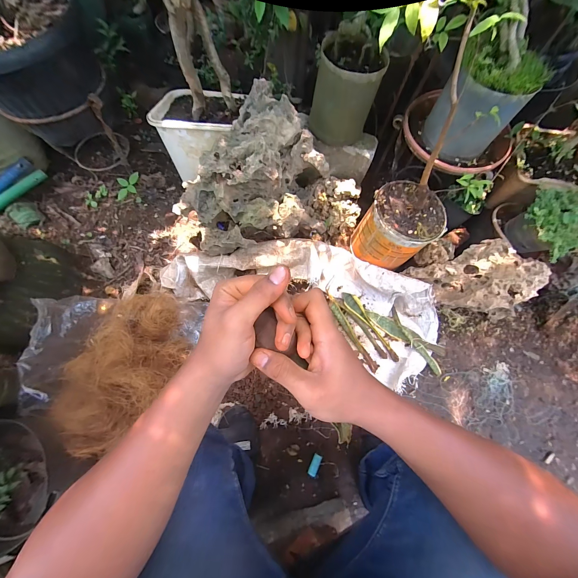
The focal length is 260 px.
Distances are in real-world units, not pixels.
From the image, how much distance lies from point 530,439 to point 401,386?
0.378 metres

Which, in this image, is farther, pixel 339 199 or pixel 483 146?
pixel 339 199

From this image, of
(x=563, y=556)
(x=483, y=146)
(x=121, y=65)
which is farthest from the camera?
(x=121, y=65)

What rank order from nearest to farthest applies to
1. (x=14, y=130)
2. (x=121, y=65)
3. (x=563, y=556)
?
(x=563, y=556) < (x=14, y=130) < (x=121, y=65)

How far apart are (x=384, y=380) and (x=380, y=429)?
550mm

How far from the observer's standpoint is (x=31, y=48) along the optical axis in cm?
48.5

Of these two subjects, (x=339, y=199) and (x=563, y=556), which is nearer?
(x=563, y=556)

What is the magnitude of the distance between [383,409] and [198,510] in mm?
241

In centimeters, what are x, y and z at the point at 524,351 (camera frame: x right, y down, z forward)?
(71.2, 19.0, 78.4)

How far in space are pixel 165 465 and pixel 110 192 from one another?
922 mm

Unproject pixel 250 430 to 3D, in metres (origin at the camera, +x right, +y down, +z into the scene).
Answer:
(-0.097, 0.359, 0.658)

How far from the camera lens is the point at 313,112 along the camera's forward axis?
0.692 m

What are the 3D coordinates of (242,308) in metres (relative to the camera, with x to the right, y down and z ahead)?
(-0.037, 0.015, 0.204)

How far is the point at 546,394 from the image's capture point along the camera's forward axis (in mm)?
744

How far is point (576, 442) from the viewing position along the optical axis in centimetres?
72.0

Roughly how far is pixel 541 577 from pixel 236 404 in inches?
23.91

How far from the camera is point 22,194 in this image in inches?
31.04

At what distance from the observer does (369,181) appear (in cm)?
98.4

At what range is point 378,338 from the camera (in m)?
0.758

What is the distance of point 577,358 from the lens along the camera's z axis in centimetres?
79.3

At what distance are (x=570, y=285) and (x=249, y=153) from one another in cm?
92.0

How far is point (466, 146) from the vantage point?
1.857 ft

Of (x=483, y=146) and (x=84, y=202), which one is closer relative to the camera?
(x=483, y=146)
